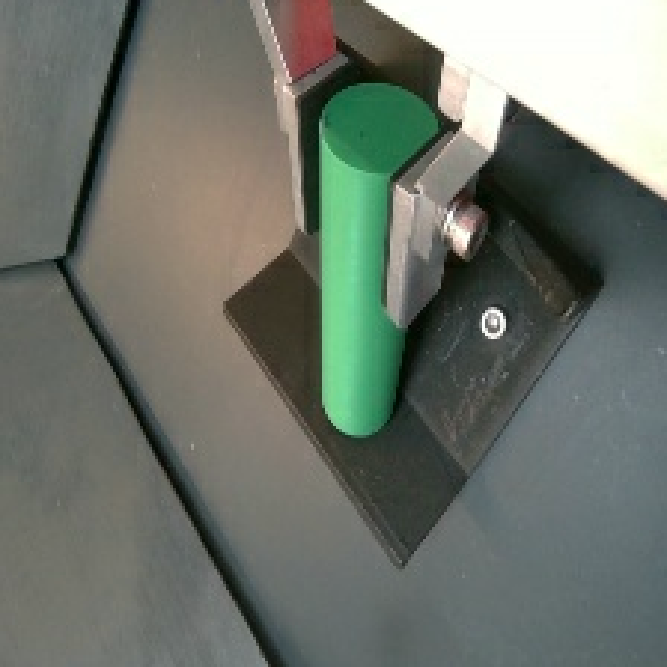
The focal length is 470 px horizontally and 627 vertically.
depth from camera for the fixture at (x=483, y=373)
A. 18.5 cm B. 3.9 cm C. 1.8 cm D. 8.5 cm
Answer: A. 18.5 cm
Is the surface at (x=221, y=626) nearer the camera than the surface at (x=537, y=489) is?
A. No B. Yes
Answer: A. No
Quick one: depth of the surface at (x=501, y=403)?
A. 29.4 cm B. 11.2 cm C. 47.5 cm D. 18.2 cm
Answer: D. 18.2 cm
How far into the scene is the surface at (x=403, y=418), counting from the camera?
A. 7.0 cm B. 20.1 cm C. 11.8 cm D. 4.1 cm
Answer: B. 20.1 cm
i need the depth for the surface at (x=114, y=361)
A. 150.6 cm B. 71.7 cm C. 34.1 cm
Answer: C. 34.1 cm
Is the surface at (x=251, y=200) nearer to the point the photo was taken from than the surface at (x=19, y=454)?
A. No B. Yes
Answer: B. Yes
